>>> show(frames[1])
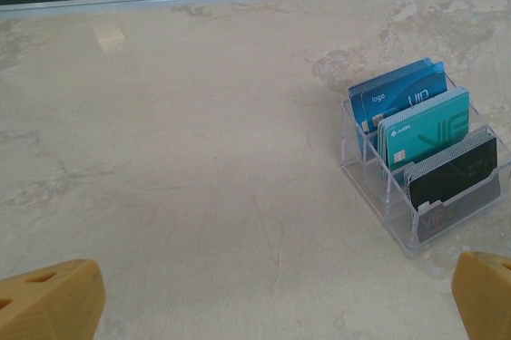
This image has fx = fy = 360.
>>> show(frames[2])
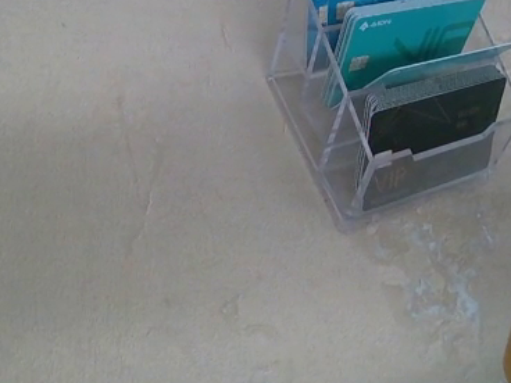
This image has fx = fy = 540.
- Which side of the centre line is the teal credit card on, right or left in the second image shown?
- right
